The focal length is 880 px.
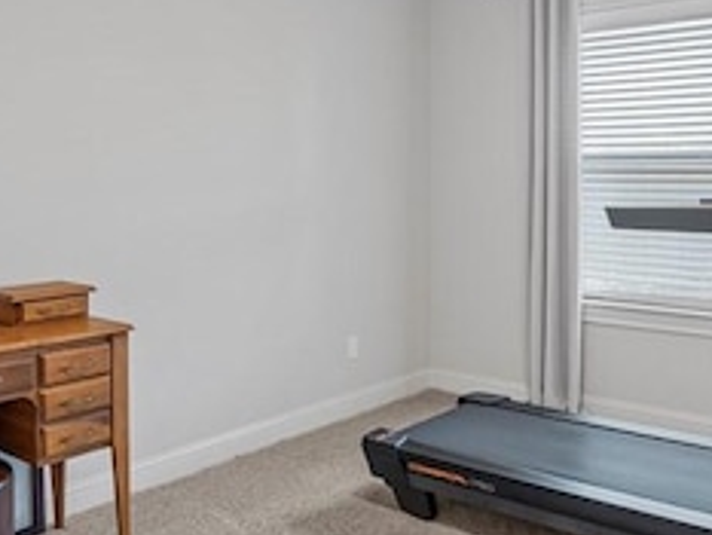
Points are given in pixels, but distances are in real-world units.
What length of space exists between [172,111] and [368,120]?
4.08 feet

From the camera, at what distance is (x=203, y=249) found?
12.8ft

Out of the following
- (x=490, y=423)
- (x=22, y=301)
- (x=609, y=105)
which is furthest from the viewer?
(x=609, y=105)

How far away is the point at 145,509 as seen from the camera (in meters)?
3.53

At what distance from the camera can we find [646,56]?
4.17 meters

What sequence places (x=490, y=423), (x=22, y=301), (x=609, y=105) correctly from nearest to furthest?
(x=22, y=301) < (x=490, y=423) < (x=609, y=105)

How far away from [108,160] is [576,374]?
2463mm

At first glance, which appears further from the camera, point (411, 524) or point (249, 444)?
point (249, 444)

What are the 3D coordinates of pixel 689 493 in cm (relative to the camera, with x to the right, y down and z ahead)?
(110, 73, 290)

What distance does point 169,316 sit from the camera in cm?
377

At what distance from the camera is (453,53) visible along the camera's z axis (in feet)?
15.8

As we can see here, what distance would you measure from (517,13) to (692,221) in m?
2.57

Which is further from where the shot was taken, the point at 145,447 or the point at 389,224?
the point at 389,224

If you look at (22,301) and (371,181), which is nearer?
(22,301)

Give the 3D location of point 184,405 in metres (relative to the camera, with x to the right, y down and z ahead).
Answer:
(-0.70, 0.56, 3.86)

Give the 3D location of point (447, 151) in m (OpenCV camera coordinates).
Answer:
(0.53, -0.67, 4.90)

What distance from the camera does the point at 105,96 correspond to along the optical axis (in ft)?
11.4

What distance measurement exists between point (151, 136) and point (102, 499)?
1.42 meters

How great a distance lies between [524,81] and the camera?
179 inches

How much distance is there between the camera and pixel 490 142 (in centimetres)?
472

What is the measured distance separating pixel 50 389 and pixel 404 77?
2699 mm

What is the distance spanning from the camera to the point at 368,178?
467cm

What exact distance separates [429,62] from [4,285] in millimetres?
2651
